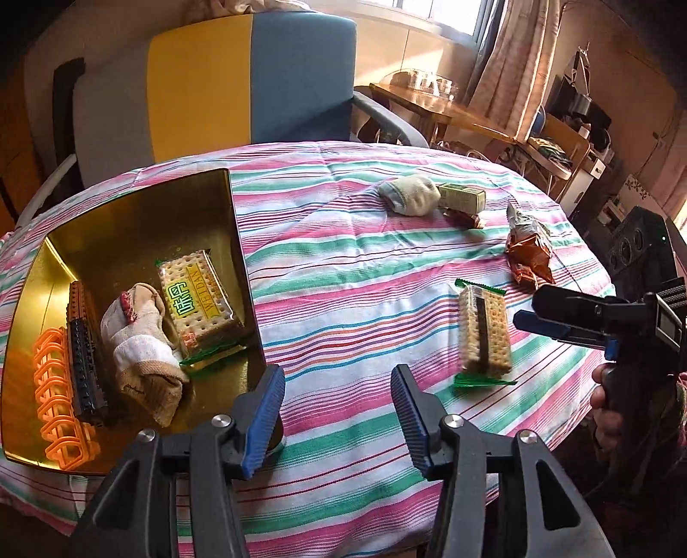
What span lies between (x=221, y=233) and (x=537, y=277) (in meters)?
0.400

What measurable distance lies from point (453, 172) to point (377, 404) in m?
0.452

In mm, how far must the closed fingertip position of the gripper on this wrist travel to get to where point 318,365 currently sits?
64

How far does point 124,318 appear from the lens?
0.134 m

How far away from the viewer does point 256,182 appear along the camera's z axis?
32.2 cm

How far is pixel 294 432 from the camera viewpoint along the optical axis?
159mm

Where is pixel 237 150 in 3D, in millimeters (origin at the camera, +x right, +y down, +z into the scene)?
(-172, -257, 379)

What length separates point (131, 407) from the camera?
0.147 meters

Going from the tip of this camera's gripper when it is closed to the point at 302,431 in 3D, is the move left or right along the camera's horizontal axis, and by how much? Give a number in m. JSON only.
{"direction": "left", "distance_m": 0.024}

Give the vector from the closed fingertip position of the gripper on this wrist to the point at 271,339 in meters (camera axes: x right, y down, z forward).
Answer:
(-0.051, -0.004, 0.070)

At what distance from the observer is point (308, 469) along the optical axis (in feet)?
0.477

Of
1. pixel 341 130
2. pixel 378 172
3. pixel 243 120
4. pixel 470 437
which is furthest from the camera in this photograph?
pixel 341 130

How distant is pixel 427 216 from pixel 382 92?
0.952 metres

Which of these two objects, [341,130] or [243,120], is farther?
[341,130]

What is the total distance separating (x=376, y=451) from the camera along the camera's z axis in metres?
0.156

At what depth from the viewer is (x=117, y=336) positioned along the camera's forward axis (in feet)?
0.418

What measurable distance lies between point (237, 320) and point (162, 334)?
57mm

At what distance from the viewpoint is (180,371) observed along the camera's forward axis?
0.482 feet

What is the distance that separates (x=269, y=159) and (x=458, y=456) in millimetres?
426

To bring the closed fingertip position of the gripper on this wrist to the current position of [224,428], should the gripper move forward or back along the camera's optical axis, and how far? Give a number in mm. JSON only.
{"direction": "back", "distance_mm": 59}

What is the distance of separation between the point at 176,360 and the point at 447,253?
0.950 feet

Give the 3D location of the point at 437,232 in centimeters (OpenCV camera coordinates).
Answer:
(12.6, -8.5, 31.2)

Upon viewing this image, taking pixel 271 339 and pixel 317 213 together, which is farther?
pixel 317 213

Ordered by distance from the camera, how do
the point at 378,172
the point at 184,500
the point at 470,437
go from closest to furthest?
the point at 470,437 → the point at 184,500 → the point at 378,172

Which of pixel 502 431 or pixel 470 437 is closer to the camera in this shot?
pixel 470 437

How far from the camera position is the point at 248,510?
0.122 m

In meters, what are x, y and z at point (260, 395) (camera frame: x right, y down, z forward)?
(-0.029, 0.036, 0.092)
